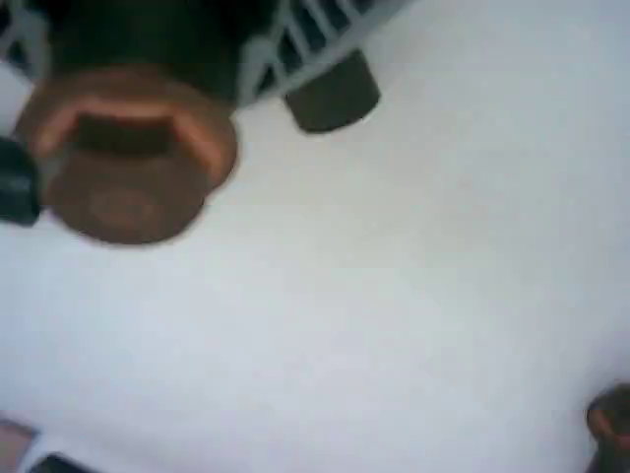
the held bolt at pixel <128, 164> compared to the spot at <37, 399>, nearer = held bolt at pixel <128, 164>
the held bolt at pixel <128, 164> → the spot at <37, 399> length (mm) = 189
